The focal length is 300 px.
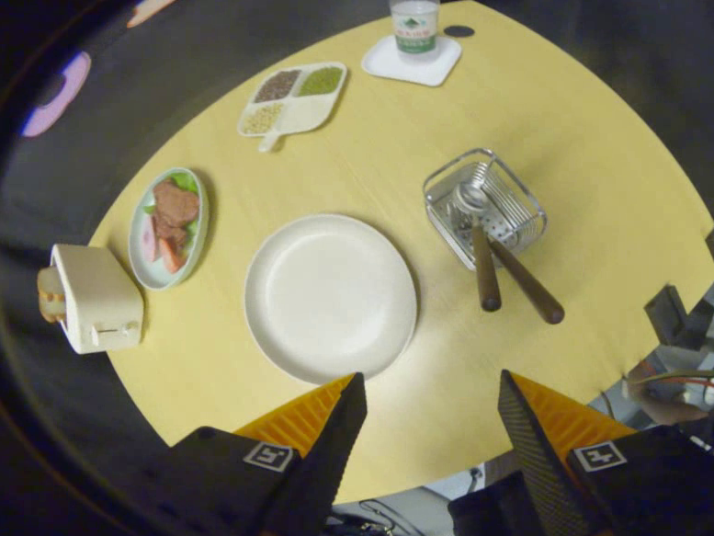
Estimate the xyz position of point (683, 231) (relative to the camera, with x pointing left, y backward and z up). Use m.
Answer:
(-0.417, -0.216, 0.061)

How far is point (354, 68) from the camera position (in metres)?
0.379

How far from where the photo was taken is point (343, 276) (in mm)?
327

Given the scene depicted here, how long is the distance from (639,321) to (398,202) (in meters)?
0.338

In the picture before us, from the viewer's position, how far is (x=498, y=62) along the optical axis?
31.2 cm

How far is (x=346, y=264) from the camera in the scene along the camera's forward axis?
32.7 cm

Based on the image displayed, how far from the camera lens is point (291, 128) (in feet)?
1.227

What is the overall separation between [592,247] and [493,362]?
19.0 cm

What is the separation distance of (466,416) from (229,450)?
0.968 feet

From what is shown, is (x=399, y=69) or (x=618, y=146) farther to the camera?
(x=399, y=69)

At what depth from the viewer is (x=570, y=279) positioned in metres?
0.269

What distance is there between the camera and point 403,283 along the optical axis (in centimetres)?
29.9

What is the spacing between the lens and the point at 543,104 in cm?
29.0

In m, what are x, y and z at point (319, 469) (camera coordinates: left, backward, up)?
(0.018, -0.077, -0.073)

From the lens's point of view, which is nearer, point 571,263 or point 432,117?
point 571,263

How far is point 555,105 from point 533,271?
0.891 feet

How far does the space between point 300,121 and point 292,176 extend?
0.095 meters

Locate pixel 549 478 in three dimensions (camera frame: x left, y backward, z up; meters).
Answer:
(-0.049, -0.053, -0.072)

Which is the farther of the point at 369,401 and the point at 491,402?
the point at 369,401

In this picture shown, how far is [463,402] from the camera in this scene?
0.942ft

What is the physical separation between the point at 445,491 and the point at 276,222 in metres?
1.286
